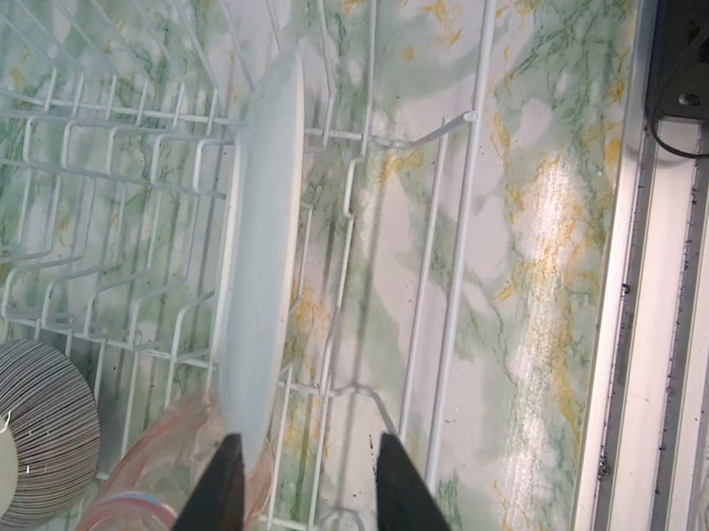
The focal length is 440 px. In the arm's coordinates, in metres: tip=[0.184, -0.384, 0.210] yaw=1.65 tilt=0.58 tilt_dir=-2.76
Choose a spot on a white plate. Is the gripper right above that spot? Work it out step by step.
White plate: pixel (250, 329)
Going straight down, the gripper lands at: (358, 314)
Offset right in the picture: about -0.026 m
Offset up in the picture: about 0.017 m, ignoring height (the point only appears below the landing spot because of the viewpoint)
Picture right, in the arm's axes = (cos(yaw), sin(yaw)) = (cos(1.65), sin(1.65)) = (-0.079, 0.997)
Picture up, in the arm's axes = (-sin(yaw), cos(yaw)) = (-0.997, -0.079)
Move = offset right * picture right + offset up * picture up = -0.026 * (-0.079, 0.997) + 0.017 * (-0.997, -0.079) = (-0.015, -0.027) m
Goal = tip + move = (0.184, -0.384) + (-0.015, -0.027) = (0.169, -0.411) m
Distance to move = sqrt((-0.015)^2 + (-0.027)^2) = 0.031 m
Lined up (within 0.02 m)? 0.031 >= 0.02, so no
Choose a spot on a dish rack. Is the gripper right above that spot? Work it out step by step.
Dish rack: pixel (48, 105)
Going straight down, the gripper lands at: (358, 314)
Offset right in the picture: about -0.234 m
Offset up in the picture: about 0.141 m
Picture right, in the arm's axes = (cos(yaw), sin(yaw)) = (cos(1.65), sin(1.65)) = (-0.079, 0.997)
Picture up, in the arm's axes = (-sin(yaw), cos(yaw)) = (-0.997, -0.079)
Move = offset right * picture right + offset up * picture up = -0.234 * (-0.079, 0.997) + 0.141 * (-0.997, -0.079) = (-0.122, -0.244) m
Goal = tip + move = (0.184, -0.384) + (-0.122, -0.244) = (0.062, -0.628) m
Distance to move = sqrt((-0.122)^2 + (-0.244)^2) = 0.273 m
Lined up (within 0.02 m)? 0.273 >= 0.02, so no
